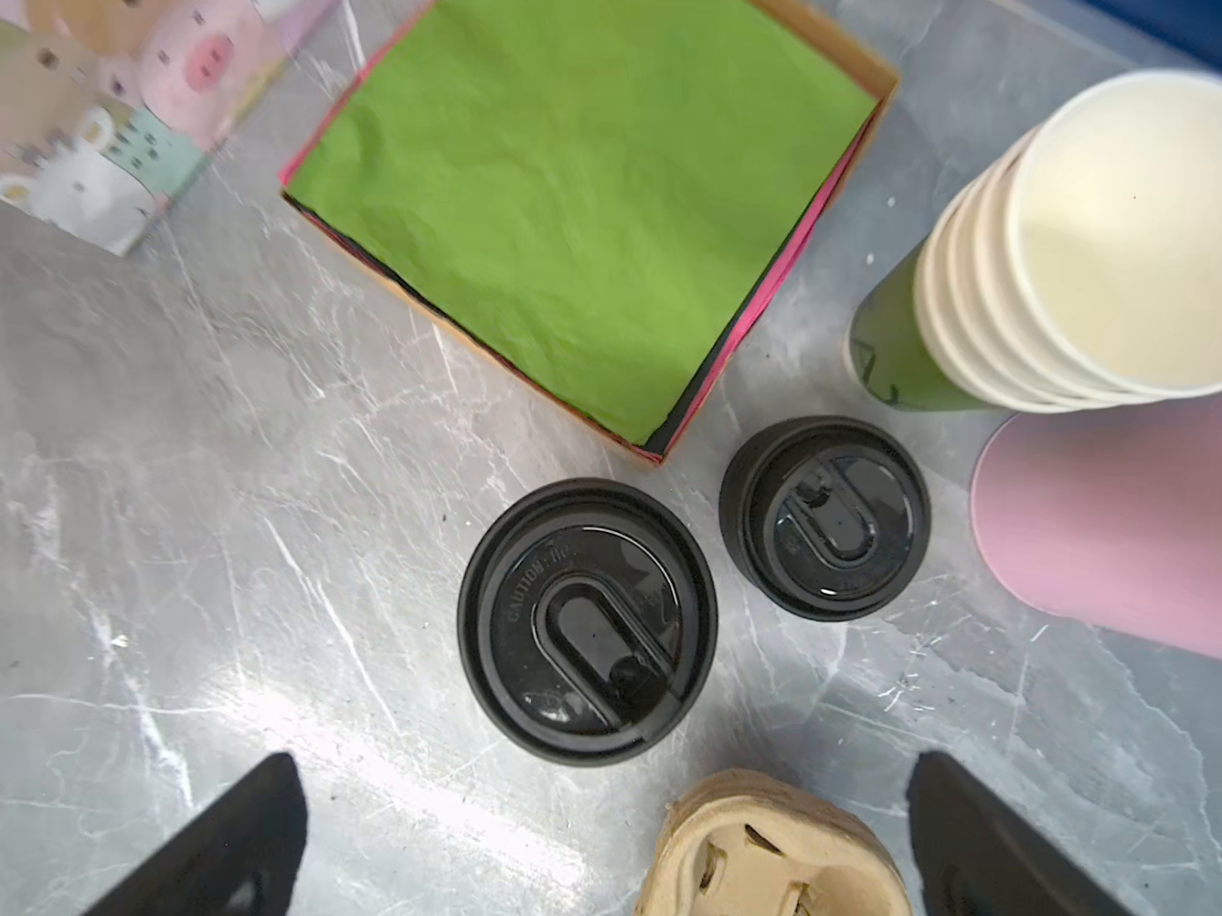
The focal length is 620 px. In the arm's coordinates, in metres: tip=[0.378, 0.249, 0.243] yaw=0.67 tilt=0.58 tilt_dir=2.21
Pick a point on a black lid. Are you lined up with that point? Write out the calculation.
Black lid: pixel (586, 623)
Spot straight below the gripper: (605, 647)
Error right in the picture: about -0.006 m
Error up in the picture: about 0.007 m
Picture right, in the arm's axes = (cos(yaw), sin(yaw)) = (cos(0.67), sin(0.67)) = (0.784, 0.621)
Picture up, in the arm's axes = (-sin(yaw), cos(yaw)) = (-0.621, 0.784)
Move = error right * picture right + error up * picture up = -0.006 * (0.784, 0.621) + 0.007 * (-0.621, 0.784) = (-0.009, 0.002) m
New position = tip + move = (0.378, 0.249) + (-0.009, 0.002) = (0.369, 0.251) m
Distance to move = sqrt((-0.009)^2 + 0.002^2) = 0.009 m
Lined up (within 0.02 m)? 0.009 < 0.02, so yes
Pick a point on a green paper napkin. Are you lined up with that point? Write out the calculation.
Green paper napkin: pixel (580, 158)
Spot straight below the gripper: (605, 647)
Error right in the picture: about -0.011 m
Error up in the picture: about 0.192 m
Picture right, in the arm's axes = (cos(yaw), sin(yaw)) = (cos(0.67), sin(0.67)) = (0.784, 0.621)
Picture up, in the arm's axes = (-sin(yaw), cos(yaw)) = (-0.621, 0.784)
Move = error right * picture right + error up * picture up = -0.011 * (0.784, 0.621) + 0.192 * (-0.621, 0.784) = (-0.128, 0.144) m
New position = tip + move = (0.378, 0.249) + (-0.128, 0.144) = (0.250, 0.393) m
Distance to move = sqrt((-0.128)^2 + 0.144^2) = 0.193 m
Lined up (within 0.02 m)? 0.193 >= 0.02, so no
